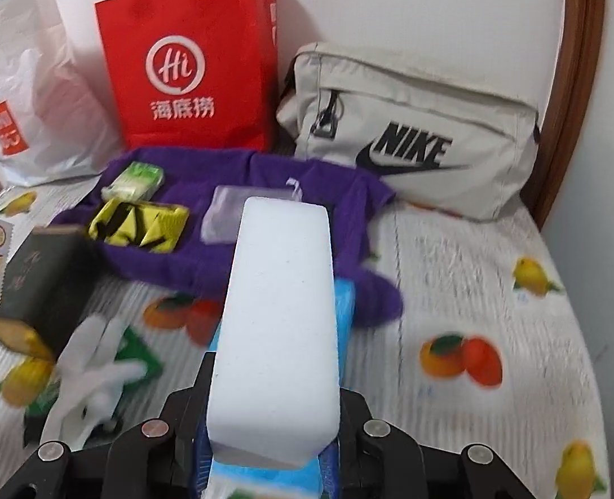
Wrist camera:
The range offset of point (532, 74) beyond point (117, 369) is 0.242 m.
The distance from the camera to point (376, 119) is 0.392 m.
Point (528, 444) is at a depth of 0.210 m.
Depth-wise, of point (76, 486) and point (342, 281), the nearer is point (76, 486).
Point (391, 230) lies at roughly 0.395 m from the camera.
